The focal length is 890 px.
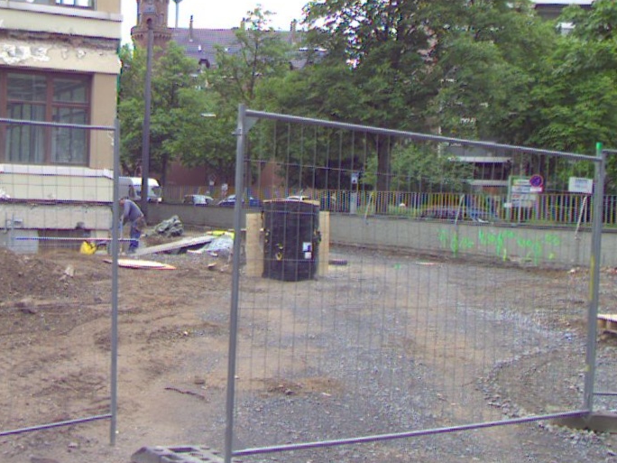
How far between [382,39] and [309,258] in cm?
1750

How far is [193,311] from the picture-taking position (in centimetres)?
1151

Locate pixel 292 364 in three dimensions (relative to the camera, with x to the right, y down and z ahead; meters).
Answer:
(-0.17, 1.18, 8.45)

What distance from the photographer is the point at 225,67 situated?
1754 inches

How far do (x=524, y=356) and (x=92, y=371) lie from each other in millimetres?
4578

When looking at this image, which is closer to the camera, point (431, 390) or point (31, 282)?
point (431, 390)

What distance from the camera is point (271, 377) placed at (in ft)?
25.3

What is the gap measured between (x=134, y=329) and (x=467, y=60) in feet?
79.1

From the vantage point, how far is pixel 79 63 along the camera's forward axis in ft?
79.5

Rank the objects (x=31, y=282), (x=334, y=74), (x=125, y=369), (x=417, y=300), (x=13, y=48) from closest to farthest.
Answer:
1. (x=125, y=369)
2. (x=31, y=282)
3. (x=417, y=300)
4. (x=13, y=48)
5. (x=334, y=74)

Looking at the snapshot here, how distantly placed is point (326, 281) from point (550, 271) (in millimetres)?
5252

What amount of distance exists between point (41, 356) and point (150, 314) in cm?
345

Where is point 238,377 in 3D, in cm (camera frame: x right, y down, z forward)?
(-61, 119, 758)

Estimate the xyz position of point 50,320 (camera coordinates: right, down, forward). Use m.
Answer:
(-2.80, 0.94, 9.39)

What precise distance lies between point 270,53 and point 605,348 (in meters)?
36.3

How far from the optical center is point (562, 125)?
4766cm

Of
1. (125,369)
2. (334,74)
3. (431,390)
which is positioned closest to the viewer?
(125,369)

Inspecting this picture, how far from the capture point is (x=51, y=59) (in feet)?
77.1

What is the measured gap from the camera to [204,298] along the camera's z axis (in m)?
13.0

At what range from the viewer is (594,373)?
896cm

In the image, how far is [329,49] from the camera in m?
34.4

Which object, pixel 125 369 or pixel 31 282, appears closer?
pixel 125 369

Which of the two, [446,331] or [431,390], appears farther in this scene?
[446,331]
